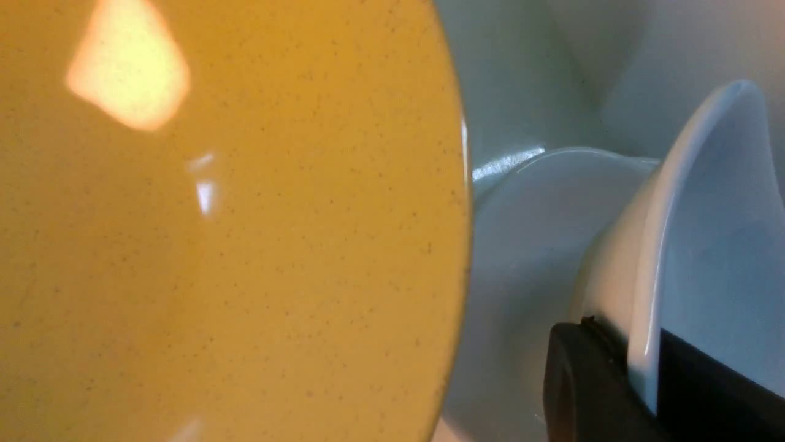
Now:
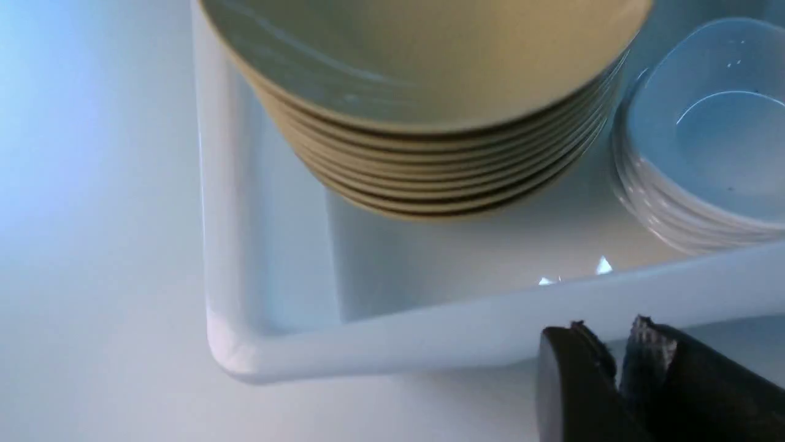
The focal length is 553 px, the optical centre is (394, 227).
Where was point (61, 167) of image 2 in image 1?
out of view
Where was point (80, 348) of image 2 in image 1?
out of view
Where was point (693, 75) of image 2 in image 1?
[533, 245]
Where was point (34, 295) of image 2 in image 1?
out of view
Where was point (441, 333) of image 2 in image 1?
out of view
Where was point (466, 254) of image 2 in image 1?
out of view
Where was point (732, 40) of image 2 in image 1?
[587, 187]
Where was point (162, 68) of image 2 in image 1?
out of view
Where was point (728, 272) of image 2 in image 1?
out of view
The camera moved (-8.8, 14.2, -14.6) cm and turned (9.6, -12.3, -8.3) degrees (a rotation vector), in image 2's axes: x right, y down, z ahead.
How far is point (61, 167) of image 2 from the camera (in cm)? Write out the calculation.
Match in image 1: out of view, so can't triangulate
Depth by eye ≈ 50.1 cm
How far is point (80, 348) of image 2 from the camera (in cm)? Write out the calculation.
Match in image 1: out of view, so can't triangulate
Depth by eye ≈ 43.6 cm
